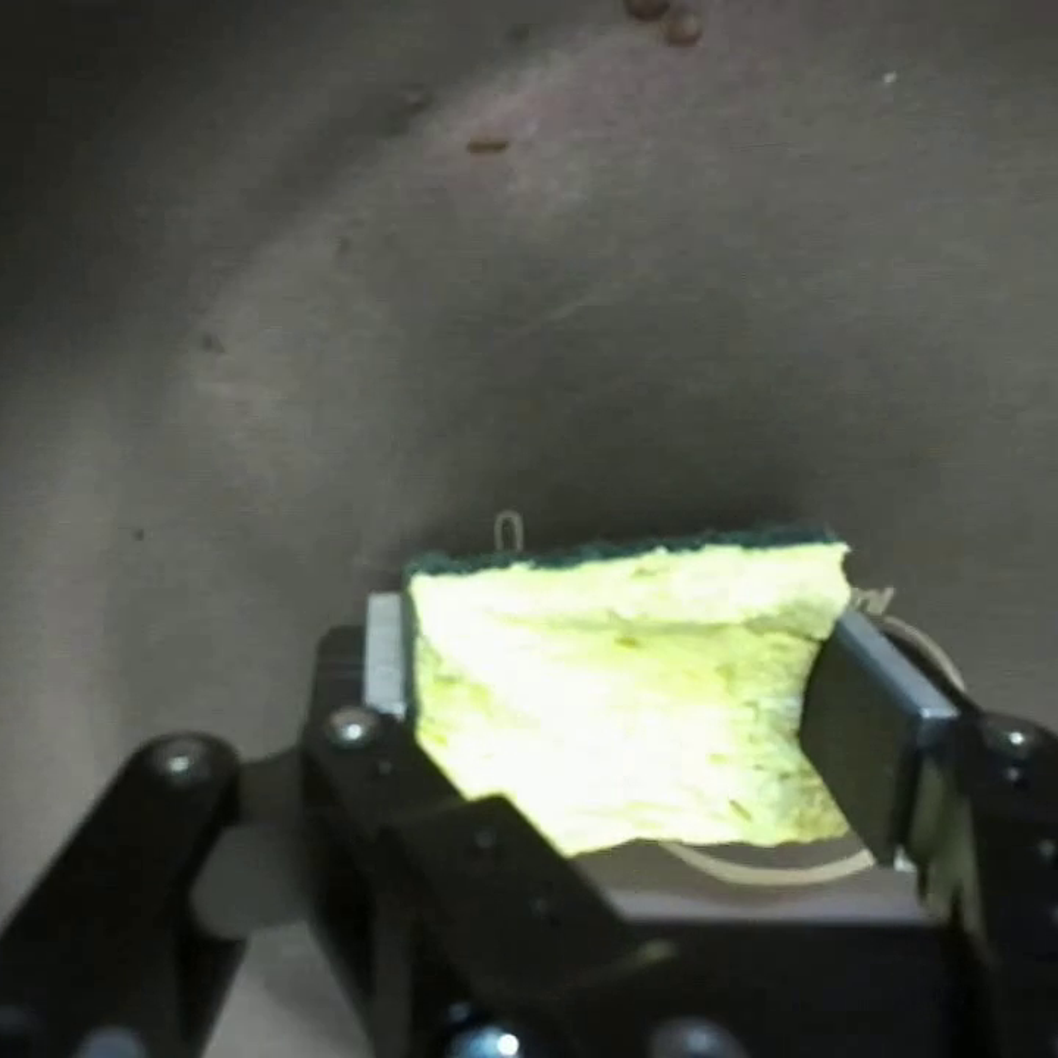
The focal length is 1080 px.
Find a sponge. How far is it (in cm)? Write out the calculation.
Position in the image: (634, 706)
Edge pixels: (627, 550), (644, 840)
Size in the image = √((644 - 627)² + (840 - 550)²) = 290 px
True size ≈ 4.5 cm
Distance = focal length × true size / size in the image = 1080 × 4.5 / 290 = 16.8 cm
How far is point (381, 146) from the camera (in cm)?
14.7
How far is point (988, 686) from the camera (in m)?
0.176
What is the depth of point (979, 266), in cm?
14.9
